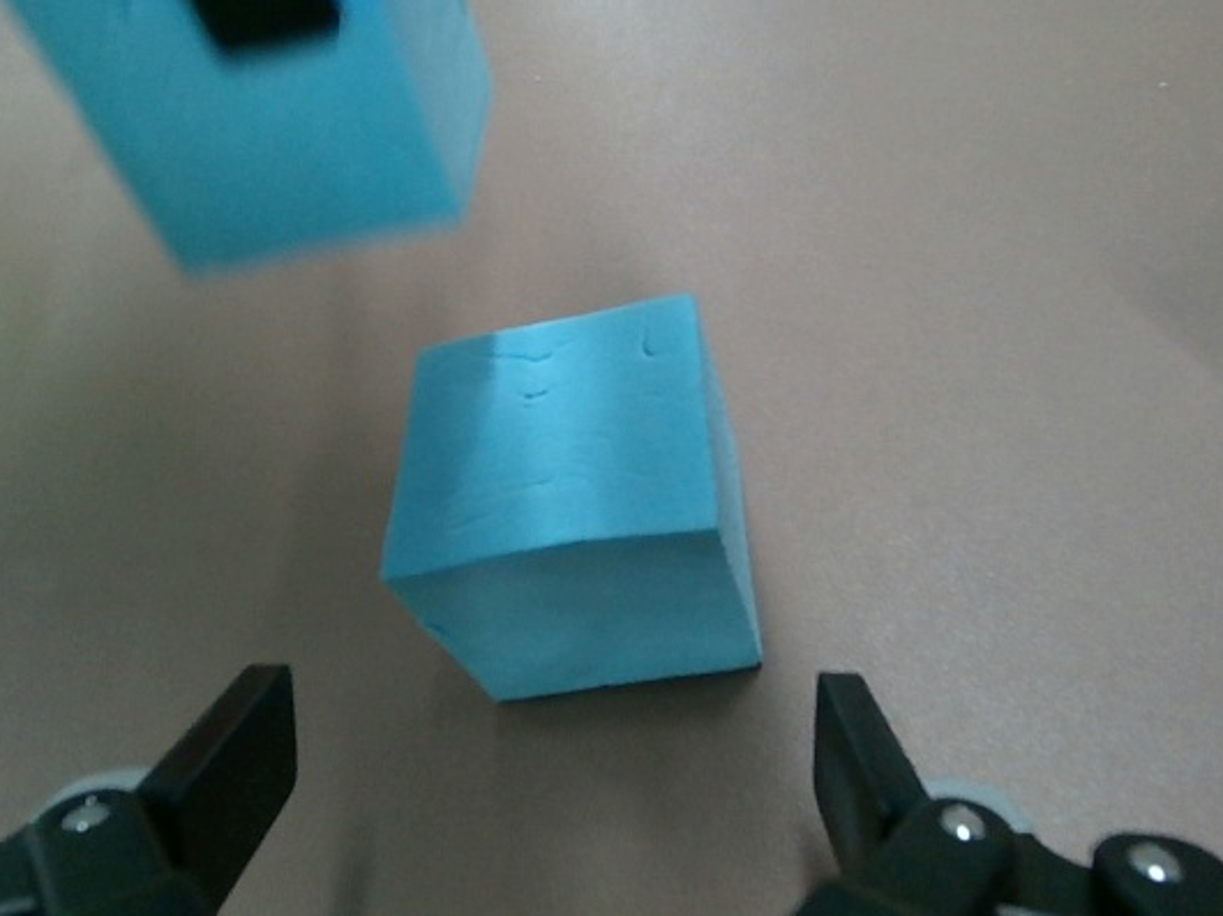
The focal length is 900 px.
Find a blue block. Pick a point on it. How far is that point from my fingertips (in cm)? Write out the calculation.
Where the fingertips would meet: at (563, 690), depth ≈ 16.4 cm
Blue block: at (566, 547), depth ≈ 15.5 cm
Forward = object depth - fingertip depth = 15.5 - 16.4 = -0.9 cm
Right of the fingertips ≈ 0.1 cm
Down from the fingertips ≈ -2.8 cm
Distance = √(forward² + right² + down²) = √((-0.9)² + 0.1² + (-2.8)²) = 2.9 cm
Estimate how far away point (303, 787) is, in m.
0.198
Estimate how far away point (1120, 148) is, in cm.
26.6
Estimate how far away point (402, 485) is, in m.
0.171
